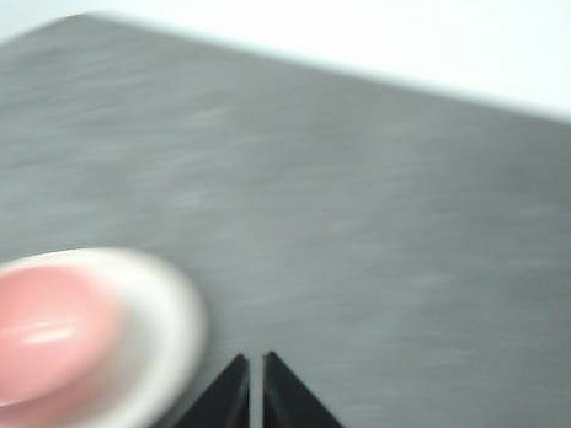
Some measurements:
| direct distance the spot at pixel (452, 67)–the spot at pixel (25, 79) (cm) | 57.6 |
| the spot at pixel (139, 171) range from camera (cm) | 59.4 |
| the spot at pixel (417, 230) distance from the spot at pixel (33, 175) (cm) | 40.1 |
